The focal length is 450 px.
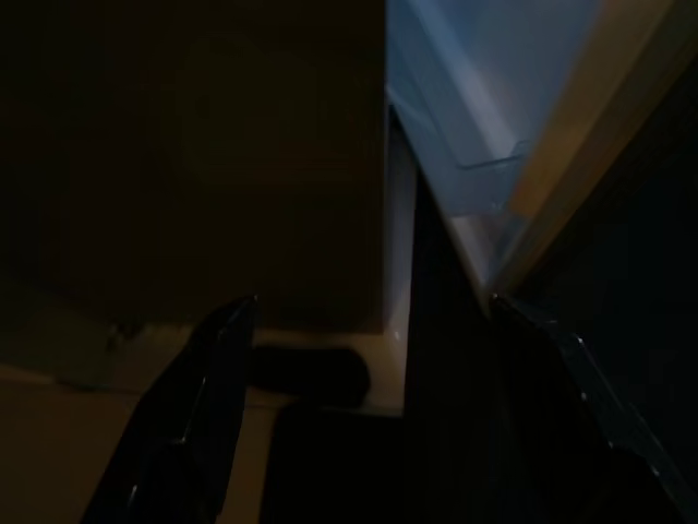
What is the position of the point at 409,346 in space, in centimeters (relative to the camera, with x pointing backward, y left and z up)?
(-75.1, -9.7, -14.2)

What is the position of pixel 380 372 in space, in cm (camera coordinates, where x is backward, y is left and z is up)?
(-73.8, -4.6, -18.3)

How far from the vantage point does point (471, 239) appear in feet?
2.39

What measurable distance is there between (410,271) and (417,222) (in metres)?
0.10

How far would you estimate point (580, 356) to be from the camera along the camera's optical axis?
0.252ft

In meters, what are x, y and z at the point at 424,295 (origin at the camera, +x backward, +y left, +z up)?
(-0.781, -0.128, -0.058)

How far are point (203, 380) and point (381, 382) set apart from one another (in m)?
0.68

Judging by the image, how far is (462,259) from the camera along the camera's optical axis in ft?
2.45

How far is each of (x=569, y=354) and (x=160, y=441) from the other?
0.224 feet

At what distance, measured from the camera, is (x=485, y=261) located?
2.279 ft

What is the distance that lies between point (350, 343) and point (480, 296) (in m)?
0.23

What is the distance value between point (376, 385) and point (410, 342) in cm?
9.2

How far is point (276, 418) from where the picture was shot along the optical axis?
728 mm

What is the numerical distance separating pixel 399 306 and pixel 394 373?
11.7 centimetres

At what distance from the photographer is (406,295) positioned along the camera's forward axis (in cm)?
78.6

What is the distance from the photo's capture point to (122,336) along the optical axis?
810 mm

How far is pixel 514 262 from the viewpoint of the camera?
56.0 centimetres

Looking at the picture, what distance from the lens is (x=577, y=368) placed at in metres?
0.07
